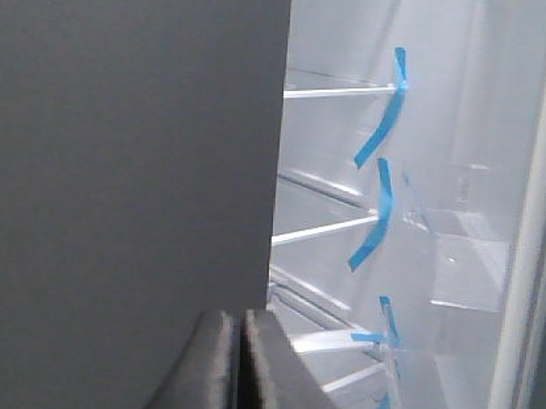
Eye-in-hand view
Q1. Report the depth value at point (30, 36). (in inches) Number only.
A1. 20.7

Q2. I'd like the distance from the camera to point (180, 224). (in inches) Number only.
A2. 25.9

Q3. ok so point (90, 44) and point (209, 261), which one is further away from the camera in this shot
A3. point (209, 261)

